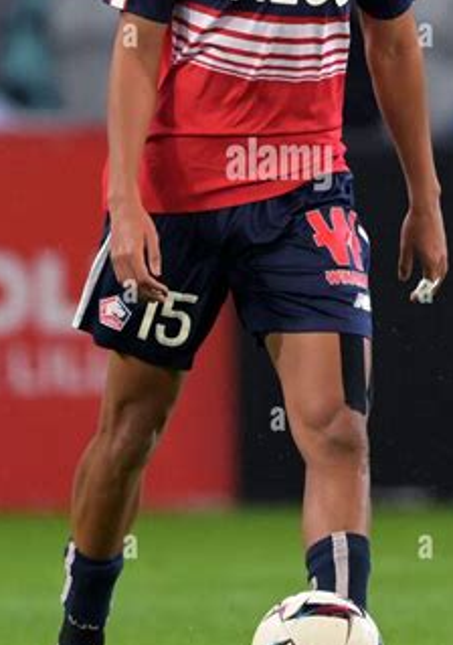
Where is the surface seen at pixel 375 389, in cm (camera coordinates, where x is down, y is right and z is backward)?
(28, 62, -1409)

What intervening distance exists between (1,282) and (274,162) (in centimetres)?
647

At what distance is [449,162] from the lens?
14.8 m

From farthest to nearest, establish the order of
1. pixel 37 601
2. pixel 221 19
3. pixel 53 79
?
pixel 53 79
pixel 37 601
pixel 221 19

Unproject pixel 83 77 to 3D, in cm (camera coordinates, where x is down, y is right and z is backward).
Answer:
(-122, -71, -1678)

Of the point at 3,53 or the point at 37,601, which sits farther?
the point at 3,53

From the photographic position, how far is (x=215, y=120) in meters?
8.08

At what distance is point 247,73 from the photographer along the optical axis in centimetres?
804

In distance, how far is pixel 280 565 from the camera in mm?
12535

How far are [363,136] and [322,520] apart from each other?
7.41 m

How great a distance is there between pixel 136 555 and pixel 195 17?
5232mm

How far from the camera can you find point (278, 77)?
26.3 feet

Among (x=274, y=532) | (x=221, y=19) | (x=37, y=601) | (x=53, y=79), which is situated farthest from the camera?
(x=53, y=79)

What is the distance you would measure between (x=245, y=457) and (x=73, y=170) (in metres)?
1.46

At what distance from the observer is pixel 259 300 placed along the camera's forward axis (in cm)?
806

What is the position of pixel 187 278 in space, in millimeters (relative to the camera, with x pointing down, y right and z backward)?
(-106, -94, -8081)

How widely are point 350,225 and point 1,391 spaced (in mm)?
6377

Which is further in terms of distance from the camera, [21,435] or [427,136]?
[21,435]

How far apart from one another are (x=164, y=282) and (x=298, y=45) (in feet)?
2.13

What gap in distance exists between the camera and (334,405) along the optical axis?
7875 mm

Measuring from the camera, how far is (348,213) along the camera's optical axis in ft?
26.9

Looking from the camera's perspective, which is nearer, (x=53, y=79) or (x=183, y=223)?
(x=183, y=223)

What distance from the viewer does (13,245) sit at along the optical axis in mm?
14529
